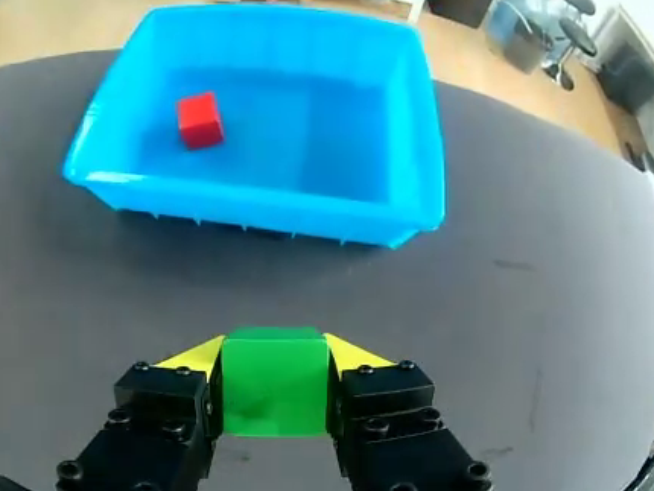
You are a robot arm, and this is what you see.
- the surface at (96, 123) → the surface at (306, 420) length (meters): 0.209
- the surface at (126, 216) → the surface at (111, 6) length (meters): 1.992
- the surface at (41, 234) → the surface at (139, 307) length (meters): 0.120
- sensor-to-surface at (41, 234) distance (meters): 0.194
